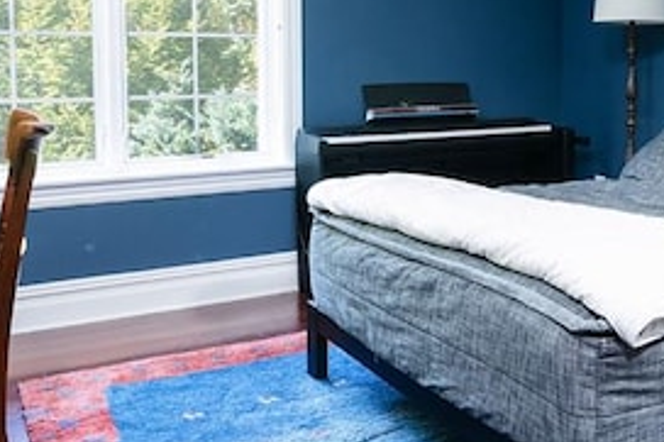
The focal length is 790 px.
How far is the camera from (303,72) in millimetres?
3814

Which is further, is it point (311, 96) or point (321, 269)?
point (311, 96)

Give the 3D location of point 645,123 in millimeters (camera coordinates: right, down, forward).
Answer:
(1645, -503, 3935)

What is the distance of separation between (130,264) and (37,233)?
15.5 inches

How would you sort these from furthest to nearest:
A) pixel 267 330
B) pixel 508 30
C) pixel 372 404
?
pixel 508 30
pixel 267 330
pixel 372 404

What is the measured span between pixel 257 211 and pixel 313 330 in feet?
4.01

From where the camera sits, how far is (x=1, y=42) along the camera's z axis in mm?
3409

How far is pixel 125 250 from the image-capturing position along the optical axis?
3610mm

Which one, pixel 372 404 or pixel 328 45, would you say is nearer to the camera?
pixel 372 404

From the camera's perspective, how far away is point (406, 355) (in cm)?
210

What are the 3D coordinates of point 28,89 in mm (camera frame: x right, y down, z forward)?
(-1250, -567, 3478)

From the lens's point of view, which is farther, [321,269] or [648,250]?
[321,269]

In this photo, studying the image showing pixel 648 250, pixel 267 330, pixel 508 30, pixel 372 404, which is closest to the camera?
pixel 648 250

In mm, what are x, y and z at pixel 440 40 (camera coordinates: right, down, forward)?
(580, -962, 4092)

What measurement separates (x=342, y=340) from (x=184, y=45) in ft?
5.96

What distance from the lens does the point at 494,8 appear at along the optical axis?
4.20m

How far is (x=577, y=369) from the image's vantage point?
153cm

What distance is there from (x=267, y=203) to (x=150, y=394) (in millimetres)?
1310

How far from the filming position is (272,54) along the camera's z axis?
12.6 ft

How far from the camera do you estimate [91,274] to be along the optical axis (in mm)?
3571

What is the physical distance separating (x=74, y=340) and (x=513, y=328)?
2159 millimetres

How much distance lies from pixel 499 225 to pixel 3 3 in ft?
8.12

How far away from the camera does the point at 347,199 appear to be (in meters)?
2.47
